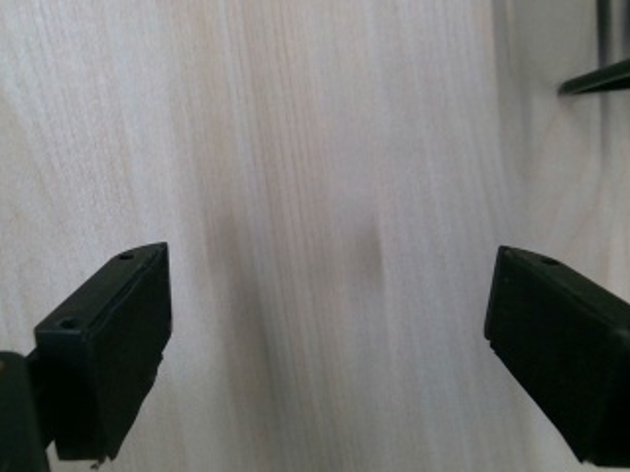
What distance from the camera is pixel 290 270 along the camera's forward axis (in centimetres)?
14.0

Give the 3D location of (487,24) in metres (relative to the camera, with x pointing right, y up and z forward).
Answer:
(0.055, 0.069, 0.142)

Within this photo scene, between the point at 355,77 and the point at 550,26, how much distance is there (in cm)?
6.8

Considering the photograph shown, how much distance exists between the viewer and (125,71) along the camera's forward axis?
0.126 meters

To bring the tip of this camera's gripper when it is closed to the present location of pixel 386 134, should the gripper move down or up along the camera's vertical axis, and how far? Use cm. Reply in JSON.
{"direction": "up", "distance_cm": 3.9}

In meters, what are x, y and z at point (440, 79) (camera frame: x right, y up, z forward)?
(0.040, 0.051, 0.141)

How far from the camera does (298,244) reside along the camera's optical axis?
0.457 feet

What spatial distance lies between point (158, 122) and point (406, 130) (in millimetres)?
79

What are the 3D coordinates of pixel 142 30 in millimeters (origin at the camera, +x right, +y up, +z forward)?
(-52, 62, 125)

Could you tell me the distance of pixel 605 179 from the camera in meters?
0.153

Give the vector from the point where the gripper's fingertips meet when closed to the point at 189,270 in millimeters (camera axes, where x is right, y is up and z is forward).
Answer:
(-41, -5, 22)

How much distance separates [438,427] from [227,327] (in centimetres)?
8.2

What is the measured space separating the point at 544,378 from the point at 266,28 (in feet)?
0.387

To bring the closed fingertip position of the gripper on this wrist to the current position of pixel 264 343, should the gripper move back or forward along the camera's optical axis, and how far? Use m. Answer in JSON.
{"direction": "forward", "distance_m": 0.028}

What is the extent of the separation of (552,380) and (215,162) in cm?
10.3

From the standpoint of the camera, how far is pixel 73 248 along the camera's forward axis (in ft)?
0.421

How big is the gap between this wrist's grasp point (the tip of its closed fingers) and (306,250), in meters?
0.027

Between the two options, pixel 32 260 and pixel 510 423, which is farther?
pixel 510 423

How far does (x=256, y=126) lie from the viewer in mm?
134

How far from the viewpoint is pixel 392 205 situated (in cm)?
14.3

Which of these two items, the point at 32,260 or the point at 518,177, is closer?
the point at 32,260

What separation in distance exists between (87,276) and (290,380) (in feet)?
0.242

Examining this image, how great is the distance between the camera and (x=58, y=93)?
0.404 ft

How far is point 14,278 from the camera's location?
126mm

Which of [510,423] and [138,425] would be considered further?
[510,423]
